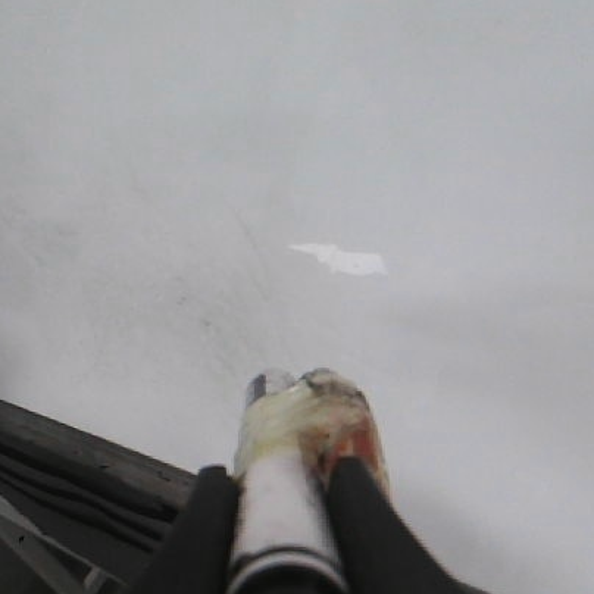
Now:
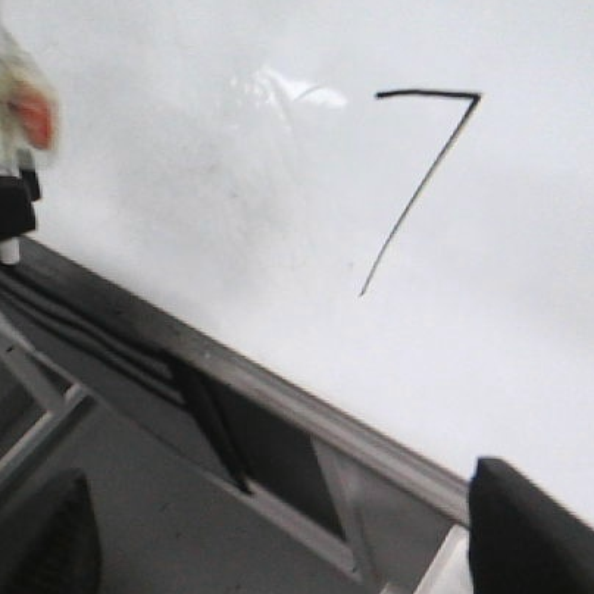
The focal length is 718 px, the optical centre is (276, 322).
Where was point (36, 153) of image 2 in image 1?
moved
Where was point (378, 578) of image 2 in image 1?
out of view
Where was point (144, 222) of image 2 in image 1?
[122, 367]
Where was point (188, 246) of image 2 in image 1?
[168, 383]
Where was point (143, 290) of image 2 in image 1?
[128, 439]
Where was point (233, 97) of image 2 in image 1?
[193, 227]
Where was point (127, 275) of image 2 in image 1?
[110, 426]
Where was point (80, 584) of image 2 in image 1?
on the gripper
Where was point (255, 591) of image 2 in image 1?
out of view
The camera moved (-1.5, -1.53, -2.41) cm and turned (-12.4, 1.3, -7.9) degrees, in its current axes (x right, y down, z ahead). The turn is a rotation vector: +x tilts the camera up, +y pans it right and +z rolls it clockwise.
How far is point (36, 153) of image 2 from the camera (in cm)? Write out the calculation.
In image 1: it moved, so can't triangulate
Depth by eye ≈ 24.9 cm
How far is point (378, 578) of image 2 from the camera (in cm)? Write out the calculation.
In image 1: out of view, so can't triangulate
Depth by eye ≈ 70.2 cm
